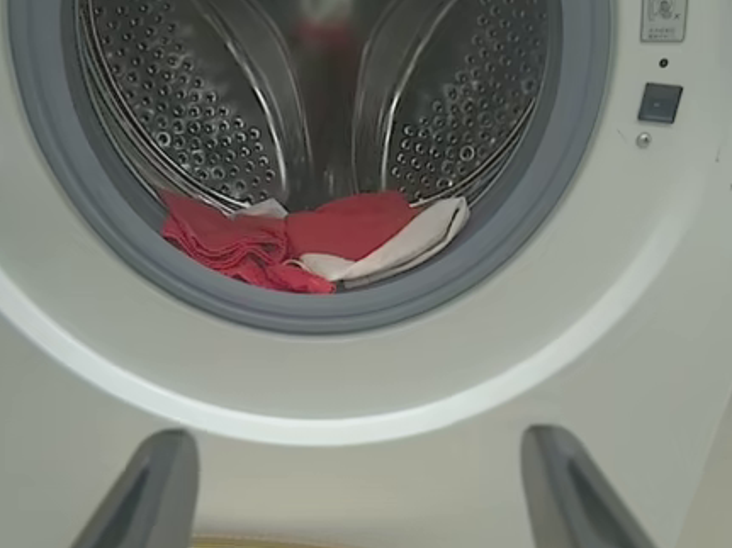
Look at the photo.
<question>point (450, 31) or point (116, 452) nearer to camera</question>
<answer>point (116, 452)</answer>
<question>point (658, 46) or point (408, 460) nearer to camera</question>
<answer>point (658, 46)</answer>
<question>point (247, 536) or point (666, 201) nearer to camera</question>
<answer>point (666, 201)</answer>
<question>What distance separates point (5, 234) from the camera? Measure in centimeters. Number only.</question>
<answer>48.6</answer>
